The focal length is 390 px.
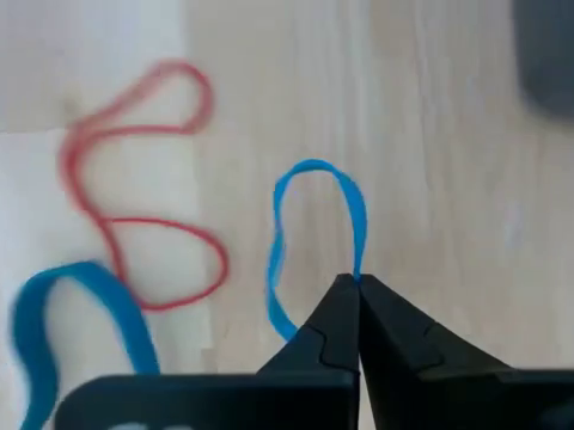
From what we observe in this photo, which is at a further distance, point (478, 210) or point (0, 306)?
point (0, 306)

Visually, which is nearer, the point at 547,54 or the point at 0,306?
the point at 547,54

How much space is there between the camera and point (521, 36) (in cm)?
15.4

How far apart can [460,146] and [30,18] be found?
0.20 m

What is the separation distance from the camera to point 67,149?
0.18 meters

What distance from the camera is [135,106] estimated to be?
0.576 ft

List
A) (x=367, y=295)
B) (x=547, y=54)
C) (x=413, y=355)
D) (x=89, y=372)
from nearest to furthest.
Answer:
1. (x=413, y=355)
2. (x=367, y=295)
3. (x=547, y=54)
4. (x=89, y=372)

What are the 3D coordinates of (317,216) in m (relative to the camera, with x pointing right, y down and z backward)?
(0.013, 0.001, -0.166)

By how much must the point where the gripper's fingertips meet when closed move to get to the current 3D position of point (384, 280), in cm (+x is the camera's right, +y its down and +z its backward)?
(2.3, 0.8, -5.5)

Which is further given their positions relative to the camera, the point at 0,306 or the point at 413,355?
the point at 0,306

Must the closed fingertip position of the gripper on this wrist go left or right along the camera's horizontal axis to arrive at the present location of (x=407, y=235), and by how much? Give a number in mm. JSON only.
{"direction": "right", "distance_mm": 33}

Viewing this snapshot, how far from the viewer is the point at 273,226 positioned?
0.553 feet

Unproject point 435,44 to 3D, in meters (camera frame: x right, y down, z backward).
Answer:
(0.063, -0.072, -0.160)

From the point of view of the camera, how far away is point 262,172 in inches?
6.65

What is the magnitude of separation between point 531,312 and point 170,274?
0.16m

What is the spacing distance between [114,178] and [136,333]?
0.225 ft

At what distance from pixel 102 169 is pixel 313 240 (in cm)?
9.9

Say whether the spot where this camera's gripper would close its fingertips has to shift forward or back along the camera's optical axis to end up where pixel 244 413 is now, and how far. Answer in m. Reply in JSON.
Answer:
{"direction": "back", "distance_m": 0.073}

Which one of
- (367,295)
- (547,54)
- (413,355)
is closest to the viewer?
(413,355)

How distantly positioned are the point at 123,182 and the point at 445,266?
0.475 ft

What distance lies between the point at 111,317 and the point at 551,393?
0.18m

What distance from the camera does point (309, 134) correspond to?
0.17m

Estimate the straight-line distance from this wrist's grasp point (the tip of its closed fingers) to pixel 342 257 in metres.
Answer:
0.06

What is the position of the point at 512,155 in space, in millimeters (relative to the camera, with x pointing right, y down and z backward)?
(95, -25, -157)

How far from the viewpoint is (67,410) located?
3.7 centimetres

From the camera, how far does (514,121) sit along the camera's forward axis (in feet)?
0.51

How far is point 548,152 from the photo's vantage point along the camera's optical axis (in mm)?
155
